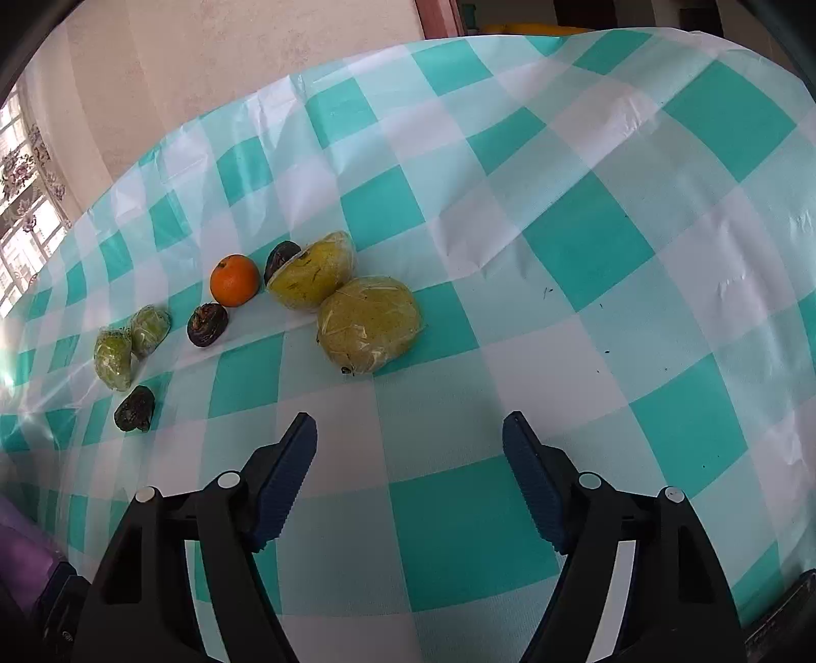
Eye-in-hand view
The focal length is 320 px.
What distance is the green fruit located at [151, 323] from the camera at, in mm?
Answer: 229 mm
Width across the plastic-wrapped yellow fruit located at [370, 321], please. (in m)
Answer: 0.056 m
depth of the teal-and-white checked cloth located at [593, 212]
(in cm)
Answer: 12.9 cm
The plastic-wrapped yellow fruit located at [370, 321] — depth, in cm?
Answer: 15.5 cm
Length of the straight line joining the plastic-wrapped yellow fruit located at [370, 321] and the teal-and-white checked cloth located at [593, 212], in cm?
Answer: 12.7 cm
